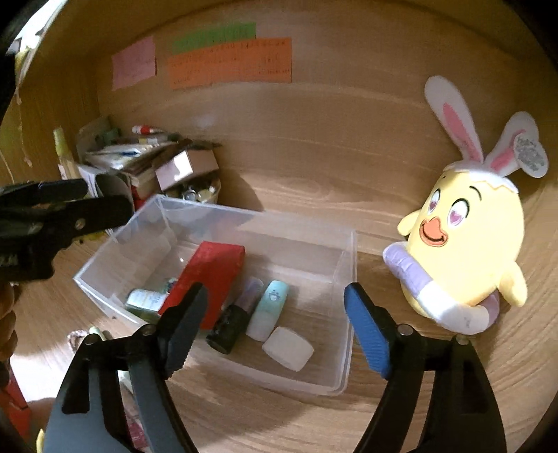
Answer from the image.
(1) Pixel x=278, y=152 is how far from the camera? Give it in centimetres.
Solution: 30.2cm from the camera.
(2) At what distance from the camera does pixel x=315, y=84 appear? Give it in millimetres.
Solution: 228mm from the camera.
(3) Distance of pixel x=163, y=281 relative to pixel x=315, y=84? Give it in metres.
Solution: Looks like 0.320m.
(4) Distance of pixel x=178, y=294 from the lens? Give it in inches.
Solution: Around 7.5in.
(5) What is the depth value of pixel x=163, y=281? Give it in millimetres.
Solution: Around 248mm.
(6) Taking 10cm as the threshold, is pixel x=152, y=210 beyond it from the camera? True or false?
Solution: true
